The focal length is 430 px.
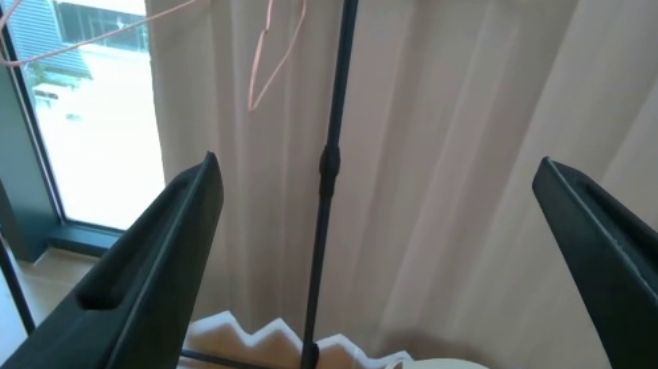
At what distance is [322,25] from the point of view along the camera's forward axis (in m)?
0.832

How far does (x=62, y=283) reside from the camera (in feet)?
4.887

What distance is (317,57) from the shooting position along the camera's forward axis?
87.7cm

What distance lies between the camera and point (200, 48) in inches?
35.24

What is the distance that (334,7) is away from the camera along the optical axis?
80.2cm

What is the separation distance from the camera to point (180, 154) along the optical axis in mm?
1077

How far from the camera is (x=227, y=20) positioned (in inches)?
32.85

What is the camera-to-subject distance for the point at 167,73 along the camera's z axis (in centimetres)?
94.4

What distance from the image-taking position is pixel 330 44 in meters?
0.850
